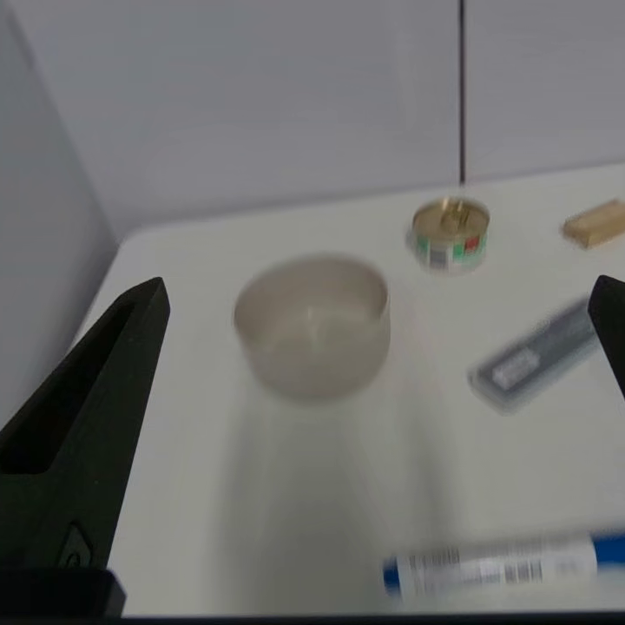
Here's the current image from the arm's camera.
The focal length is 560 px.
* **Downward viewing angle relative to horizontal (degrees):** 39
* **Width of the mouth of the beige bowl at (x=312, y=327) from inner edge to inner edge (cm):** 10.4
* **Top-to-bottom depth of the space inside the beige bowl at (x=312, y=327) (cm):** 5.3
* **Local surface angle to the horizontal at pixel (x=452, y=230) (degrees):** 3
